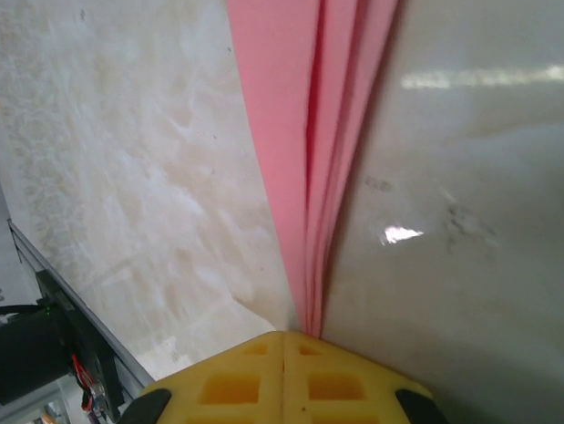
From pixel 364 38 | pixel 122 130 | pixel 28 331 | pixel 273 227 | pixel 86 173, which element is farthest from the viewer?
pixel 28 331

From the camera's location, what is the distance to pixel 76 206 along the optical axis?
21.3 centimetres

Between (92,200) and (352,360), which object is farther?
(92,200)

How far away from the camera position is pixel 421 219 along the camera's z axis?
0.057 meters

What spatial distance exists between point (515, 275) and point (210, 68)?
3.00 inches

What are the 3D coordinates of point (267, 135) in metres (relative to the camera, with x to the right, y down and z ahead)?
(-0.003, -0.016, 0.076)

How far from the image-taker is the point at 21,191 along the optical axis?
1.157ft

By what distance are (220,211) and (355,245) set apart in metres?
0.045

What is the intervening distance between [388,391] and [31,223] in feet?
1.320

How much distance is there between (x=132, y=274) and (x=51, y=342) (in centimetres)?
18.7

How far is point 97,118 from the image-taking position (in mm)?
151

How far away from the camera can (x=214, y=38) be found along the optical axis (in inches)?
3.27

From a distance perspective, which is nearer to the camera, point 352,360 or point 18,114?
point 352,360

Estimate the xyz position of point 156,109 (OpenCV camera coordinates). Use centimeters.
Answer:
(-3.9, -3.2, 11.2)

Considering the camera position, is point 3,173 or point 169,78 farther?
point 3,173

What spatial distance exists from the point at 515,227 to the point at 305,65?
0.043 m

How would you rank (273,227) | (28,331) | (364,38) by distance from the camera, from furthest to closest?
(28,331) → (273,227) → (364,38)

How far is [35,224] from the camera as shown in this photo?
0.341 m

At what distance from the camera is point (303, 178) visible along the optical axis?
7.2cm

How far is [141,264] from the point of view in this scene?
0.157 meters

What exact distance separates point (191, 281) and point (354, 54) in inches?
3.69

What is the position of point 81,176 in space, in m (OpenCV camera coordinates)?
(-0.106, -0.019, 0.189)

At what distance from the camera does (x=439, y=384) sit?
0.062 meters
